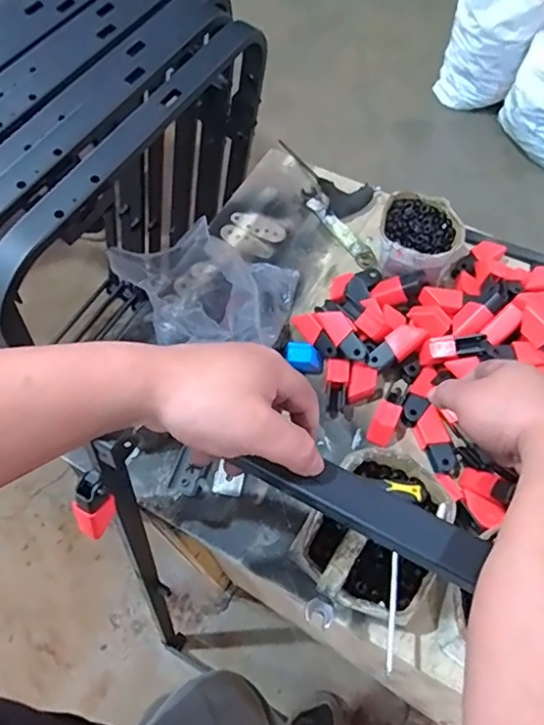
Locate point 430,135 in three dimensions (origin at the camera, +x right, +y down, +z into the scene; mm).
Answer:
(639, -919, 2203)

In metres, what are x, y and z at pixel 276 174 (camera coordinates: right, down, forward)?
(0.007, -0.316, 0.915)

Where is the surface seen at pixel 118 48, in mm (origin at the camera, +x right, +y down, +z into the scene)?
(-172, -352, 611)

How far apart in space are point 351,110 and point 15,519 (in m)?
1.91

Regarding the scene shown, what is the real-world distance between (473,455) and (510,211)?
1726 millimetres

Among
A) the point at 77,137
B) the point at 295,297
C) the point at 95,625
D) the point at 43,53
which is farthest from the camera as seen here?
the point at 95,625

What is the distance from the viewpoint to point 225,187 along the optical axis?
920 millimetres

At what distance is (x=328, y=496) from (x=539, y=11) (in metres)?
2.33

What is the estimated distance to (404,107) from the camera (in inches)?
86.97

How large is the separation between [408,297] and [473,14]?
1851 mm

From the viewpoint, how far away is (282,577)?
2.031ft

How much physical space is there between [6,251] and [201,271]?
371 millimetres

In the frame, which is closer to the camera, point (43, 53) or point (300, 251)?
point (43, 53)

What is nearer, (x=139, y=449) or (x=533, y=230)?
(x=139, y=449)

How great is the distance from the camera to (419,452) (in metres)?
0.69

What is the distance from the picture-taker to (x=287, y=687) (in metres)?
1.23

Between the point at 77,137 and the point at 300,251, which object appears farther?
the point at 300,251

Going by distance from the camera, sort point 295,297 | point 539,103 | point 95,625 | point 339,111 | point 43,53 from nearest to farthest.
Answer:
point 43,53 < point 295,297 < point 95,625 < point 539,103 < point 339,111

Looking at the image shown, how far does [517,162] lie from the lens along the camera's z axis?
7.178 feet

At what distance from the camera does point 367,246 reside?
2.741ft

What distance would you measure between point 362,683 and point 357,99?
2053 mm

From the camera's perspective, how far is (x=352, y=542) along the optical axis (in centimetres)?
56.0

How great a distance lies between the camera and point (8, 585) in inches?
52.22
